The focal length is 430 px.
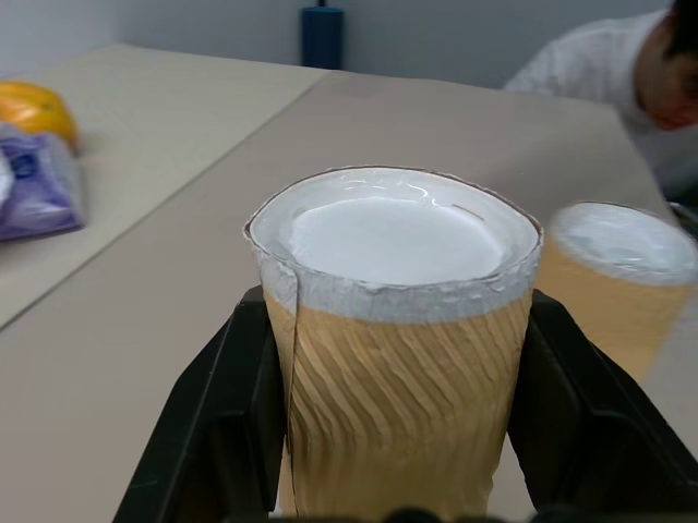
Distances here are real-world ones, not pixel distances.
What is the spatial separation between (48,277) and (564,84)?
920 millimetres

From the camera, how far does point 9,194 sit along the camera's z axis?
264mm

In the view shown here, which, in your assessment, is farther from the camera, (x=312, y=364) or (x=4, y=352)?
(x=4, y=352)

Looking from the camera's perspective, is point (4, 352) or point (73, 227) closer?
point (4, 352)

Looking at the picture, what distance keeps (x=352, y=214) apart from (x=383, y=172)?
0.044ft

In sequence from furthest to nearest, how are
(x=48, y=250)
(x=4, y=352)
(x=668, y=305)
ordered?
(x=48, y=250)
(x=4, y=352)
(x=668, y=305)

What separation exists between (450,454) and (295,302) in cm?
3.4

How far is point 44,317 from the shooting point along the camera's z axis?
0.23 metres

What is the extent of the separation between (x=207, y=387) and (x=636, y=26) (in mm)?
1027

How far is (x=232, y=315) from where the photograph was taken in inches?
3.04

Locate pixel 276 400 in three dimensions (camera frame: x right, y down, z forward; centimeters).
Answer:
(-1.2, 2.2, 6.9)

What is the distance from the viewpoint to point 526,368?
2.85 inches

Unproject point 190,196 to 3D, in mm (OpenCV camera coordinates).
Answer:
(-124, -51, 336)

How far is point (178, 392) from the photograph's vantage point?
0.205ft

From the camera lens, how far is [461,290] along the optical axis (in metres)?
0.06

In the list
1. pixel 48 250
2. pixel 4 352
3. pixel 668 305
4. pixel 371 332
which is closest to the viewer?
pixel 371 332

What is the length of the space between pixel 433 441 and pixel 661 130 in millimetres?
967

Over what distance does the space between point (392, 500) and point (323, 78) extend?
2.021 ft

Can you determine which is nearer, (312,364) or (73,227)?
(312,364)

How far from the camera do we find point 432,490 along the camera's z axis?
0.07 meters

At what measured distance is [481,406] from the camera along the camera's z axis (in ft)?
0.22

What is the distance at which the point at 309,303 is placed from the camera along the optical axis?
0.06m

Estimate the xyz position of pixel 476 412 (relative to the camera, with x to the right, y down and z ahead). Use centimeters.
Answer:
(2.0, 2.3, 6.6)
